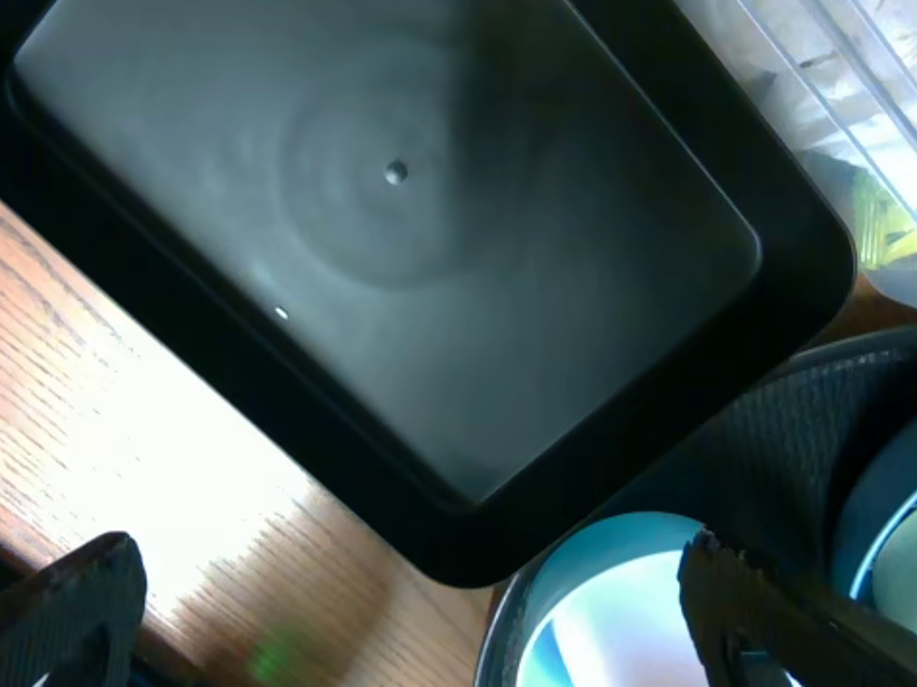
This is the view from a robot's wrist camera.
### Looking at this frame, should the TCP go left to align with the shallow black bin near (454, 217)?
nope

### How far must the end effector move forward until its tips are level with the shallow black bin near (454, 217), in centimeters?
16.3 cm

